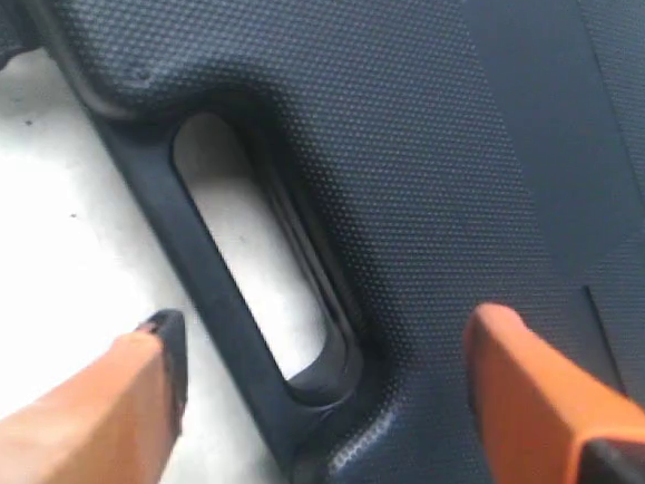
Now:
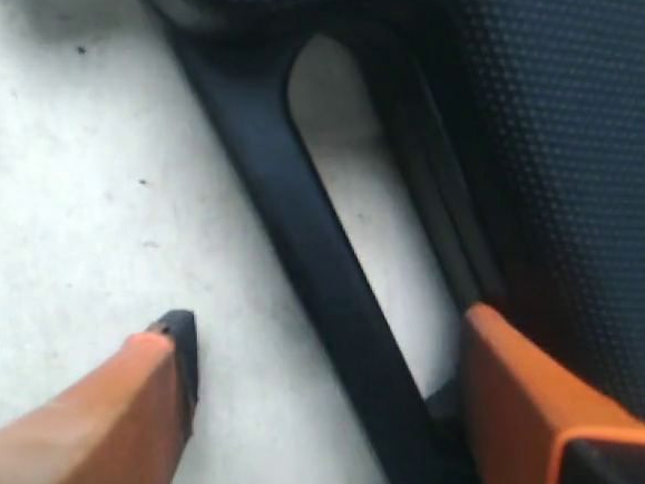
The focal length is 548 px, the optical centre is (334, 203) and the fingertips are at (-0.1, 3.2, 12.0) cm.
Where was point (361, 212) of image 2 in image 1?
[242, 234]
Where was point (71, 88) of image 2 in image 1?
[21, 150]
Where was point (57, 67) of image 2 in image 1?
[11, 135]
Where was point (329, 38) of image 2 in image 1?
[203, 113]
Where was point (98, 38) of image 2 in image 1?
[41, 113]
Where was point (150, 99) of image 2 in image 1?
[79, 155]
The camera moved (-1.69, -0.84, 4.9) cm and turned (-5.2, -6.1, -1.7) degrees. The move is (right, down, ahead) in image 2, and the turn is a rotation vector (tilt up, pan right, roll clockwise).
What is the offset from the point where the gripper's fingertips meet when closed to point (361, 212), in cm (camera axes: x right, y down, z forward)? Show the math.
Same point in image 1: (242, 234)
Lens distortion: small
Corrected for the turn = (242, 234) rotated by (5.2, 6.1, 1.7) degrees = (301, 182)
Shift in x = 301 - 361 = -60 px
Pixels from centre = 301 - 334 = -33 px
Depth = (focal length × move right - pixels from centre × move ahead) / shift = (548 × (-1.69) - (-33) × 4.9) / (-60) = (-926.12 - (-161.7)) / (-60) = -764.42 / (-60) = 12.7 cm
Right of the camera = (x - centre x) × depth / focal length = (361 - 334) × 12.7 / 548 = 0.6 cm
Down from the camera = (y - centre y) × depth / focal length = (212 - 203) × 12.7 / 548 = 0.2 cm
From the fingertips = (right, down, depth) - fingertips = (0.6, 0.2, 12.7) - (-0.1, 3.2, 12.0) = (0.7, -3.0, 0.7) cm
Between the fingers? no
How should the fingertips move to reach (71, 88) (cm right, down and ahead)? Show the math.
Same point in image 1: (21, 150)
Lens distortion: small
Corrected for the turn = (21, 150) rotated by (5.2, 6.1, 1.7) degrees = (93, 95)
Shift in x = 93 - 71 = 22 px
Pixels from centre = 93 - 334 = -241 px
Depth = (focal length × move right - pixels from centre × move ahead) / shift = (548 × (-1.69) - (-241) × 4.9) / 22 = (-926.12 - (-1180.9)) / 22 = 254.78 / 22 = 11.6 cm
Right of the camera = (x - centre x) × depth / focal length = (71 - 334) × 11.6 / 548 = -5.6 cm
Down from the camera = (y - centre y) × depth / focal length = (88 - 203) × 11.6 / 548 = -2.4 cm
From the fingertips = (right, down, depth) - fingertips = (-5.6, -2.4, 11.6) - (-0.1, 3.2, 12.0) = (-5.5, -5.6, -0.4) cm
Between the fingers? no
